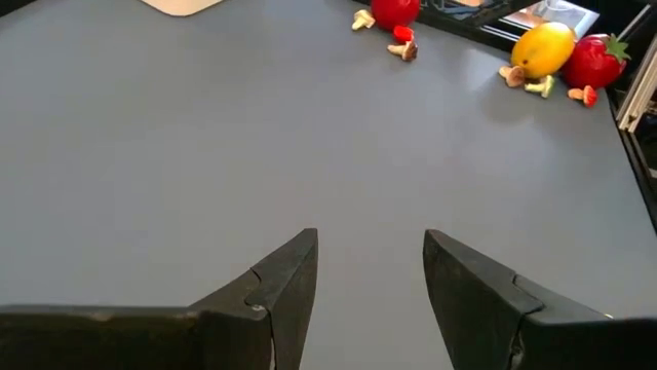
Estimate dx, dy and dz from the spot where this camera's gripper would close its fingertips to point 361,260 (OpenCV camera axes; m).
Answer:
(0.013, 0.037, 0.149)

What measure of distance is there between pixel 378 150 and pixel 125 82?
0.841 ft

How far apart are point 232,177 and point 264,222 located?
0.168 ft

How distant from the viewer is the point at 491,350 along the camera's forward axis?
0.201 feet

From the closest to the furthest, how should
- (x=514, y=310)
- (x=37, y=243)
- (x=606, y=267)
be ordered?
(x=514, y=310), (x=37, y=243), (x=606, y=267)

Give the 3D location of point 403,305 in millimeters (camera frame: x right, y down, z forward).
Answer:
(53, 86, 243)

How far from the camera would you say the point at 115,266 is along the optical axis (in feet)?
0.728

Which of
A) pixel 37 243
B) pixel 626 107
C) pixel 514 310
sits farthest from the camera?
pixel 626 107

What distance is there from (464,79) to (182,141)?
1.163ft

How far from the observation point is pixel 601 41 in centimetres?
43.4

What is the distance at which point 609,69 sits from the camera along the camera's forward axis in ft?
1.414

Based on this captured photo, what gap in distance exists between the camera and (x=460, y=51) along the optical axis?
0.479 metres

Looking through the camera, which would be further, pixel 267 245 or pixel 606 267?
pixel 606 267

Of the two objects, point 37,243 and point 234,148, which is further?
point 234,148

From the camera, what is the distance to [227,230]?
25.2cm

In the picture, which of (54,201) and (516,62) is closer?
(54,201)

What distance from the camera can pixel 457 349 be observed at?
7.6 cm

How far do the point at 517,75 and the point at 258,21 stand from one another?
1.154 feet

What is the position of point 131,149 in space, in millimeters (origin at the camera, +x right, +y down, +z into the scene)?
(-168, -33, 278)

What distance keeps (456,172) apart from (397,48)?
0.199 metres

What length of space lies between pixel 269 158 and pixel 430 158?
6.34 inches

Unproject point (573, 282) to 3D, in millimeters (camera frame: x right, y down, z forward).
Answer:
(208, 80, 282)

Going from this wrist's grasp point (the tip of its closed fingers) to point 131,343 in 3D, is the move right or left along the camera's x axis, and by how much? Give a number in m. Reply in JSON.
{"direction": "left", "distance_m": 0.032}

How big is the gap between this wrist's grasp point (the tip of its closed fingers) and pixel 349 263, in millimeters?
151

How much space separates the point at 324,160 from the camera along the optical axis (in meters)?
0.311

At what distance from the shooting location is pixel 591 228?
323mm

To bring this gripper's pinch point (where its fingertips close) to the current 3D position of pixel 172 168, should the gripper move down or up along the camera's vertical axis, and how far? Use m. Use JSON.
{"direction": "up", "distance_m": 0.036}
